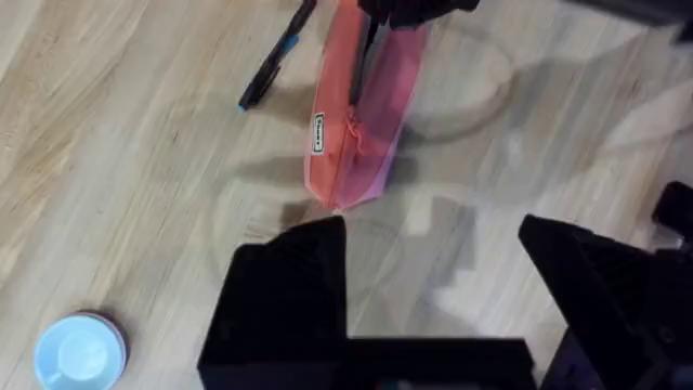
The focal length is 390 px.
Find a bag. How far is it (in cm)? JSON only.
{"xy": [357, 119], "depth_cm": 30.5}
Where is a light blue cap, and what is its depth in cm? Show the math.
Pixel: (75, 352)
Edges: (35, 350), (127, 350)
Size in the image = 127 − 35 = 92 px
True size ≈ 8.2 cm
Distance from the camera = focal length × true size / size in the image = 390 × 8.2 / 92 = 34.8 cm
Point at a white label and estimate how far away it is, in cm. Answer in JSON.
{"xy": [319, 134], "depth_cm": 34.0}
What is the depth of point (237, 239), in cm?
38.7
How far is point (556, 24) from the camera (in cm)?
40.1
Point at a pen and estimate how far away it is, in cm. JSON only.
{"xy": [269, 70], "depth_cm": 38.3}
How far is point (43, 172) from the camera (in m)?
0.381
